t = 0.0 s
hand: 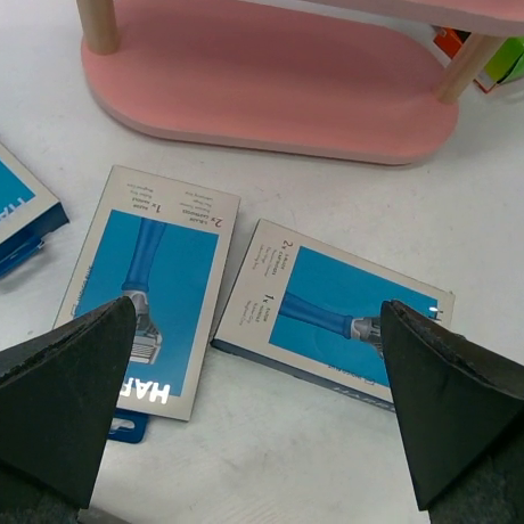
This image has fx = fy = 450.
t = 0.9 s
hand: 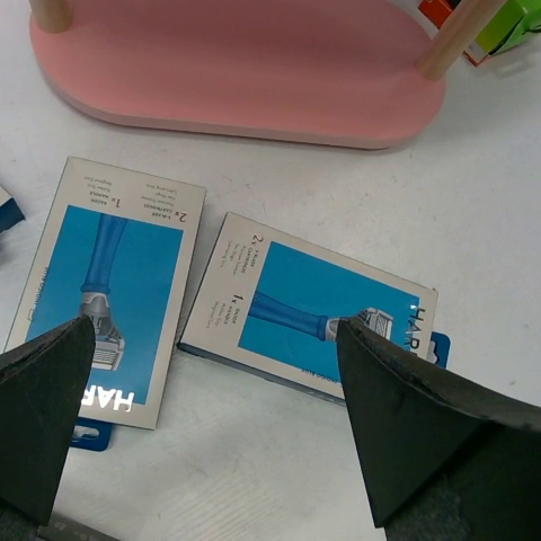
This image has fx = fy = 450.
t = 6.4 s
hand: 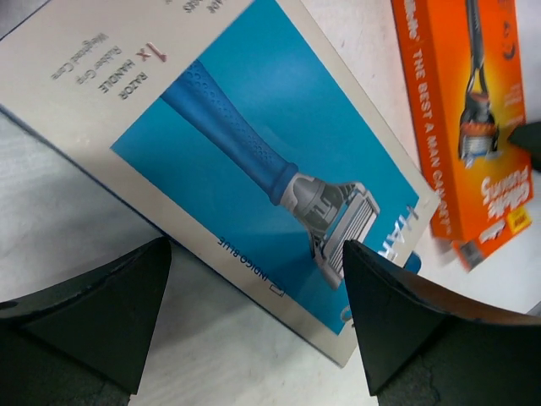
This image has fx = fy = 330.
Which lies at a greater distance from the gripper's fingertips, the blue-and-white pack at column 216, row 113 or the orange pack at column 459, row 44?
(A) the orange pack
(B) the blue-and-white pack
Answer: A
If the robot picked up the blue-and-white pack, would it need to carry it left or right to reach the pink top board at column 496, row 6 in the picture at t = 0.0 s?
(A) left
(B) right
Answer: B
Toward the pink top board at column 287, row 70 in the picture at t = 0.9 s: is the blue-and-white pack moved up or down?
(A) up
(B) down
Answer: A
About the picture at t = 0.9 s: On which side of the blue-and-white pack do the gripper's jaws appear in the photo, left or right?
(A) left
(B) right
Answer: A
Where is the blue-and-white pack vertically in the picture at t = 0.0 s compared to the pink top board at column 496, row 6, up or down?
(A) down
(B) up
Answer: A
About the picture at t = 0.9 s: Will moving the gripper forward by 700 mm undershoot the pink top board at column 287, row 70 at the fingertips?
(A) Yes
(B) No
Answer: B
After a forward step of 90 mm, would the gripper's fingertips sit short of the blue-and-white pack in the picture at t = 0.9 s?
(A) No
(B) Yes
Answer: B
